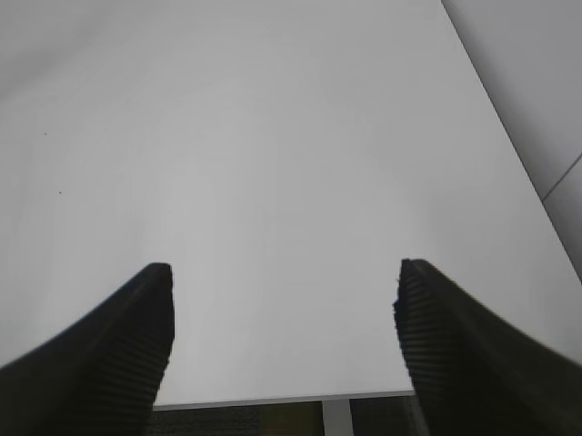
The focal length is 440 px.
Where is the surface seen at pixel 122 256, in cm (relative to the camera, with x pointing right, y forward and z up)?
(-15.1, 39.6, -4.9)

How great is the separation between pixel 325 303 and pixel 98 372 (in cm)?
30.2

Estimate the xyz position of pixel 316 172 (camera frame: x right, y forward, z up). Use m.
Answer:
(0.023, 0.447, 0.029)

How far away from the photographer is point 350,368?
0.337 m

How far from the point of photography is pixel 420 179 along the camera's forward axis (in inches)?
17.33

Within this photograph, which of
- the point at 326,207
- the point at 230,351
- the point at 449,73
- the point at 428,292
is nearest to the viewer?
the point at 428,292

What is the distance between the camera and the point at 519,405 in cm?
6.4

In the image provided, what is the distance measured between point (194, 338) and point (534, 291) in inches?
10.97

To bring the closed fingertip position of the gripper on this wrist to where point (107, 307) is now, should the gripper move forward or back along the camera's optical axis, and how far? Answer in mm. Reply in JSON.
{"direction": "back", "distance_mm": 29}

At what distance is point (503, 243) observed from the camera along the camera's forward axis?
0.396m

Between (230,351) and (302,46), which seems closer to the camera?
(230,351)

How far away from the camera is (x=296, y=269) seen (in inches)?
15.17

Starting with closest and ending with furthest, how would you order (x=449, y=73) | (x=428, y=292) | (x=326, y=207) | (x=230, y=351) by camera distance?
(x=428, y=292) → (x=230, y=351) → (x=326, y=207) → (x=449, y=73)

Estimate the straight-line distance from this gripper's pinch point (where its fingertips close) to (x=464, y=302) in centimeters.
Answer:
4.6

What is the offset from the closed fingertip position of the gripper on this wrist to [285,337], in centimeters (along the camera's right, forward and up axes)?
(-0.4, 23.0, -8.2)

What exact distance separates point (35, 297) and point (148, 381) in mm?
330

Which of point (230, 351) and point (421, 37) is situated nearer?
point (230, 351)

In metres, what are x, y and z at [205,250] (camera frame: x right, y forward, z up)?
(-0.079, 0.398, -0.044)

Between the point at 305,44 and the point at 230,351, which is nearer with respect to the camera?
the point at 230,351

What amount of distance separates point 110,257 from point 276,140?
0.199 metres

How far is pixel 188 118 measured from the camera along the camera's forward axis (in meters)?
0.494

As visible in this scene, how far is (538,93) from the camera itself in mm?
479

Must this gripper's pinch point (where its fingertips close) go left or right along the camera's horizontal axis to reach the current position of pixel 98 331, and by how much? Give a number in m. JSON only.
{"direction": "left", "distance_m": 0.035}

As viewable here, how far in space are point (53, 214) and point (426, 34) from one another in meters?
0.487

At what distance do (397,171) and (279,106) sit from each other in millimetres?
154

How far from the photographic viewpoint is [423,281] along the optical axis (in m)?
0.103

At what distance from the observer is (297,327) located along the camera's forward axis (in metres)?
0.356
